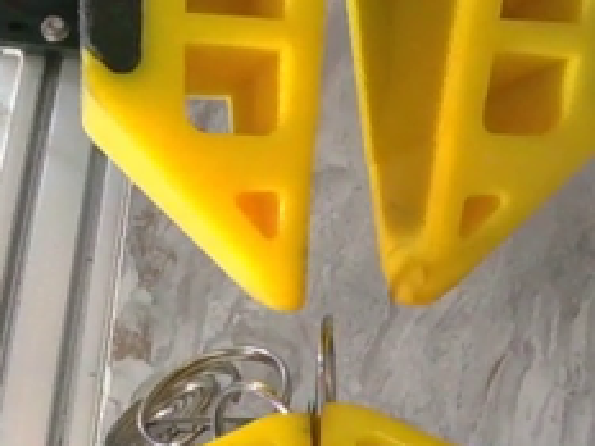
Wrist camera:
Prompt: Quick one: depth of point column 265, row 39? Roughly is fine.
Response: About 9 centimeters.

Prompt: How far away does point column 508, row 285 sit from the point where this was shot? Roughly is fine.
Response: About 42 centimeters.

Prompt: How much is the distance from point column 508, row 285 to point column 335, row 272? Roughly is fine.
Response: About 9 centimeters.

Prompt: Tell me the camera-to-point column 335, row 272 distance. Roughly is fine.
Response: About 41 centimeters.

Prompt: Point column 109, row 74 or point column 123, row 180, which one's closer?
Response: Point column 109, row 74.

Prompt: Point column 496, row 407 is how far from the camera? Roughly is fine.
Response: About 40 centimeters.

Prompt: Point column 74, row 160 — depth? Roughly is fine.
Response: About 41 centimeters.

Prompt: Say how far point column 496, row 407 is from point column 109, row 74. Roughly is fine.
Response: About 35 centimeters.

